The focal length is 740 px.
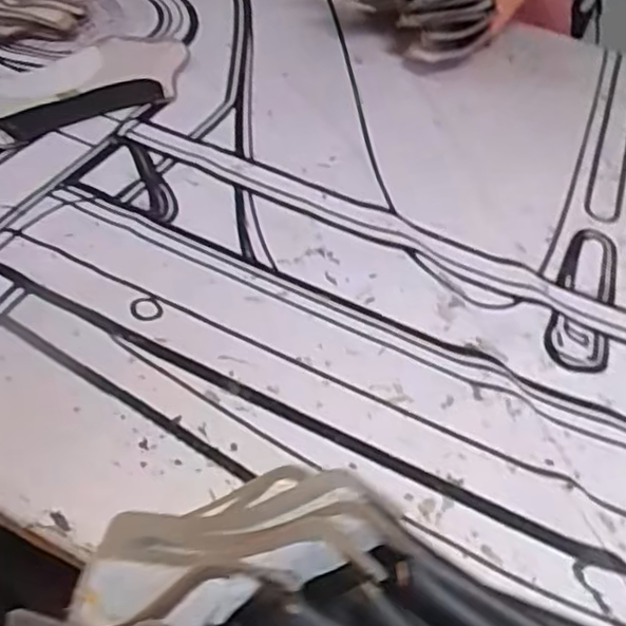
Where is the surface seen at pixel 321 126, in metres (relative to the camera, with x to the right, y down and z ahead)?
(0.010, -0.245, 0.964)

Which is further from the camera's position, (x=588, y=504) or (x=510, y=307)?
(x=510, y=307)

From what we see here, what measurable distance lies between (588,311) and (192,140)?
510 millimetres

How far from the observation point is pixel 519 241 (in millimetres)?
859

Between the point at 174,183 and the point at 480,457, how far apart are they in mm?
458

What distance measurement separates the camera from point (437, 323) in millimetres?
742

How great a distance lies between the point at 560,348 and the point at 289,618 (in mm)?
573

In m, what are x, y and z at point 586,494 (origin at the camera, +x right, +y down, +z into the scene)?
(0.219, 0.146, 0.622)

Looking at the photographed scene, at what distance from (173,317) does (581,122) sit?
742 mm

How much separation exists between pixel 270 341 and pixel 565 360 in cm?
28.7

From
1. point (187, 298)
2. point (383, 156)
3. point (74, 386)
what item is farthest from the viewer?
point (383, 156)

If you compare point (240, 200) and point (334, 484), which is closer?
point (334, 484)

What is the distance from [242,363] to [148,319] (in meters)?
0.10

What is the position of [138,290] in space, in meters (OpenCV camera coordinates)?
(-0.170, -0.022, 0.704)

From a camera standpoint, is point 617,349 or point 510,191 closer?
point 617,349

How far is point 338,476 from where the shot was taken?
12.11 inches

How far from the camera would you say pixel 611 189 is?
3.272 ft

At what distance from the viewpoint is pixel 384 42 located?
128.3 centimetres

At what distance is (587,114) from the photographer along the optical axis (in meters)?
1.16

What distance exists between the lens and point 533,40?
1.40m

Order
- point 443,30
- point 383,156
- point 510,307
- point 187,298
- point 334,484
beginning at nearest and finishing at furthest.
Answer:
point 334,484 → point 187,298 → point 510,307 → point 383,156 → point 443,30

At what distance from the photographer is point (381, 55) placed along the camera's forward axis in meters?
1.24

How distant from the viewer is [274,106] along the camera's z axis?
39.77 inches
